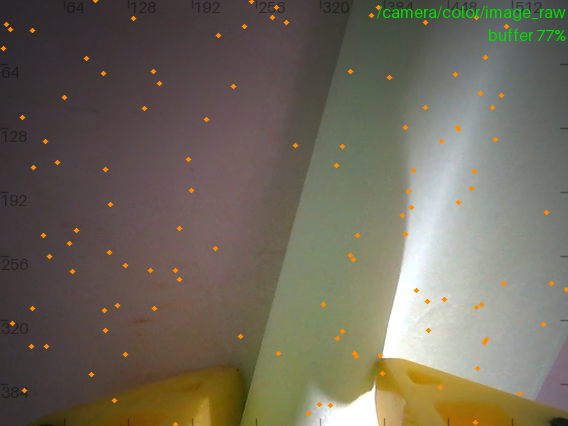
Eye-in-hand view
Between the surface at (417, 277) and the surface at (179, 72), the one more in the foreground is the surface at (179, 72).
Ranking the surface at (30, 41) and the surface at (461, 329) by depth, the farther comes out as the surface at (461, 329).
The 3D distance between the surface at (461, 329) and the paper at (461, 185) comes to 0.035m.
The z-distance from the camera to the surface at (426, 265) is 0.087m.
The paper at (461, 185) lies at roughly 0.084m from the camera.
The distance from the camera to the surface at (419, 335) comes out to 0.093m.
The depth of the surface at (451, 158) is 0.082m.
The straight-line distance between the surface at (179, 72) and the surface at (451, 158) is 0.054m.
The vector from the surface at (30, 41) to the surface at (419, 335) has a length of 0.091m.
